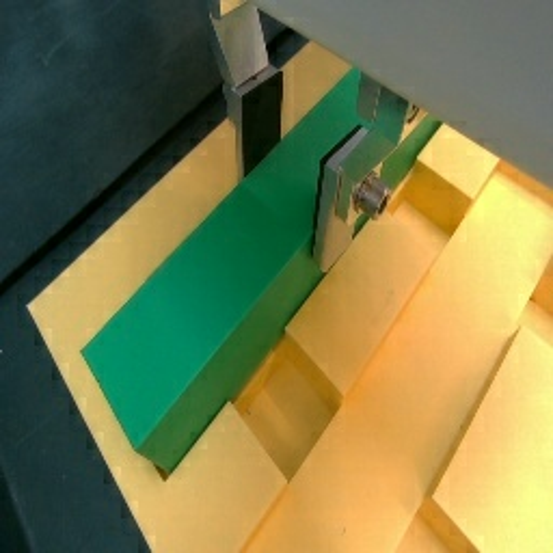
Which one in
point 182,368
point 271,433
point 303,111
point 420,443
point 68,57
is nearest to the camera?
point 182,368

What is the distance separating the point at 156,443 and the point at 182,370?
19 mm

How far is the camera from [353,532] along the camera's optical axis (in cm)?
12.5

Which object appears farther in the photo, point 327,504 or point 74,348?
point 74,348

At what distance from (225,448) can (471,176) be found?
157mm

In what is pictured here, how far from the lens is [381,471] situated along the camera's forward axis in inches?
5.21

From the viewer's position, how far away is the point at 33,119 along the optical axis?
23.0 centimetres

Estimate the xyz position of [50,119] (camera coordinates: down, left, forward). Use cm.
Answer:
(-8.4, 15.3, 23.4)

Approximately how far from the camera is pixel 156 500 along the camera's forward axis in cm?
12.6

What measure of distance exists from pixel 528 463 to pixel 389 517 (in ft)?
0.17

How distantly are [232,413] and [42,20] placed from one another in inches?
9.42

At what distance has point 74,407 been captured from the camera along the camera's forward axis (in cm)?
19.8

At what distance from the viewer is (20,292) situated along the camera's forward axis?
233mm

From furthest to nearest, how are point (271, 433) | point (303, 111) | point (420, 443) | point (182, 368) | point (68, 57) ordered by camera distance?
point (68, 57), point (303, 111), point (271, 433), point (420, 443), point (182, 368)

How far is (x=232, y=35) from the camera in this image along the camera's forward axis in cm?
11.6

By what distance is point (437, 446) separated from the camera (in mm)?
135

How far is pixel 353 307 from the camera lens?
0.493ft

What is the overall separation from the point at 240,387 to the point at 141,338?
1.86 inches

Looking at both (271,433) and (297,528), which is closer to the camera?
(297,528)

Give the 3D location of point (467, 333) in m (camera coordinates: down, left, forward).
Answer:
(0.019, -0.089, 0.151)

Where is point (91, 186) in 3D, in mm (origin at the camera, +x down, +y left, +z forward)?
(-51, 133, 250)

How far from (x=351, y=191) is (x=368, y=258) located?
60 millimetres

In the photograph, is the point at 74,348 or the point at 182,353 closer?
the point at 182,353
